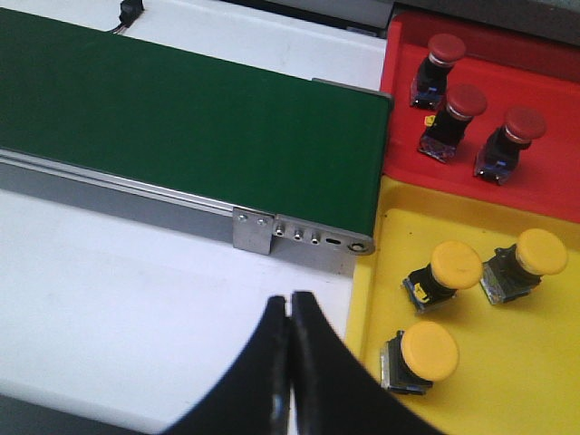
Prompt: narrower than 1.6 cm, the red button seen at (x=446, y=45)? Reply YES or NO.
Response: NO

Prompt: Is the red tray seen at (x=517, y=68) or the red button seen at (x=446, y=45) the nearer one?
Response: the red button

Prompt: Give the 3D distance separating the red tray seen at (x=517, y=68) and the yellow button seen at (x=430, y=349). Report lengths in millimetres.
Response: 421 mm

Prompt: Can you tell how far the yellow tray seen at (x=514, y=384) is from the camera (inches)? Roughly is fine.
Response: 14 in

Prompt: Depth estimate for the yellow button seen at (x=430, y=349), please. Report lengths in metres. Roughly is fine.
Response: 0.29 m

